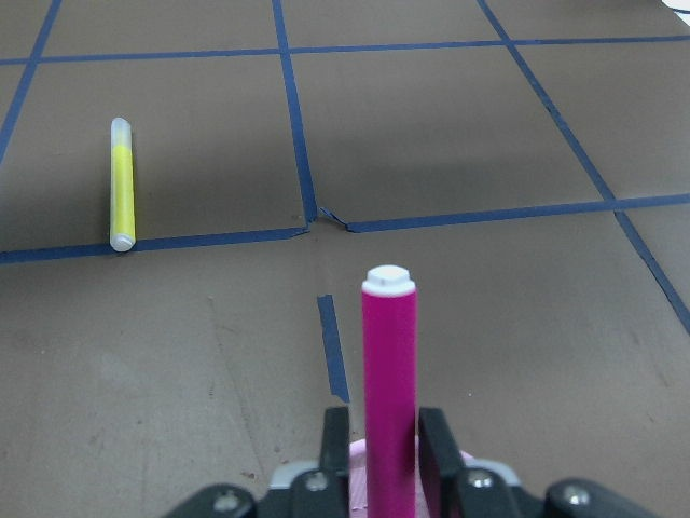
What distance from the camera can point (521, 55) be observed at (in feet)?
1.725

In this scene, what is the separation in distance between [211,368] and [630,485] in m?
0.241

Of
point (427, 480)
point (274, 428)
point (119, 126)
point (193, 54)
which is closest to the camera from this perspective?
point (427, 480)

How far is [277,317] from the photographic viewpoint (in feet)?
1.044

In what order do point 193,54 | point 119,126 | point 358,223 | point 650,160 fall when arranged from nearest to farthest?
1. point 358,223
2. point 119,126
3. point 650,160
4. point 193,54

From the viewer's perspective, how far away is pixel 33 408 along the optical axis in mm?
275

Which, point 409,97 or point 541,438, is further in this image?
point 409,97

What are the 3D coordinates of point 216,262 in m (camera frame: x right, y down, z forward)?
(-0.092, 0.005, 0.341)

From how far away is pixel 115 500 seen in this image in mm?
249

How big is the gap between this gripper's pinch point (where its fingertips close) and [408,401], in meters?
0.030

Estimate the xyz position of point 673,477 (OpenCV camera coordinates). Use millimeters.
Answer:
(177, 121, 271)

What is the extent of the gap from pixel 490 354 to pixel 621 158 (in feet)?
0.792

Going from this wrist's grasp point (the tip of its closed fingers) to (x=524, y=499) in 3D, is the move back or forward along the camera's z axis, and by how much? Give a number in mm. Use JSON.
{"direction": "back", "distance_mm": 48}

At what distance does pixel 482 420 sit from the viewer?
0.285 m

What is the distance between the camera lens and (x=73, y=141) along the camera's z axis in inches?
15.99

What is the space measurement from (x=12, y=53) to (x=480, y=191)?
460 millimetres

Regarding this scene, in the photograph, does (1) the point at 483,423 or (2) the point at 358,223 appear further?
(2) the point at 358,223

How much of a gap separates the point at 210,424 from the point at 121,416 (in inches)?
1.96

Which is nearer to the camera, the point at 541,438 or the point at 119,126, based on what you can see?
the point at 541,438

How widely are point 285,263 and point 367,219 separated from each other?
7.2 centimetres

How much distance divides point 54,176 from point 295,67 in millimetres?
238

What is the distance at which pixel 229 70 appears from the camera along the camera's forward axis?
47.8cm

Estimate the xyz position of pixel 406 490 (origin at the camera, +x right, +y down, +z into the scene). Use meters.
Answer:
(0.016, 0.067, 0.143)

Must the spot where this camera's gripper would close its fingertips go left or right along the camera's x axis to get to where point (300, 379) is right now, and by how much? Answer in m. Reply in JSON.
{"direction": "left", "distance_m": 0.041}

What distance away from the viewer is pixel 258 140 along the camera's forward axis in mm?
420

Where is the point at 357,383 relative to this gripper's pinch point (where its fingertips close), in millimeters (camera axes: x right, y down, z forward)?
(-7, 15, 134)

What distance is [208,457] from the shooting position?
0.868 feet
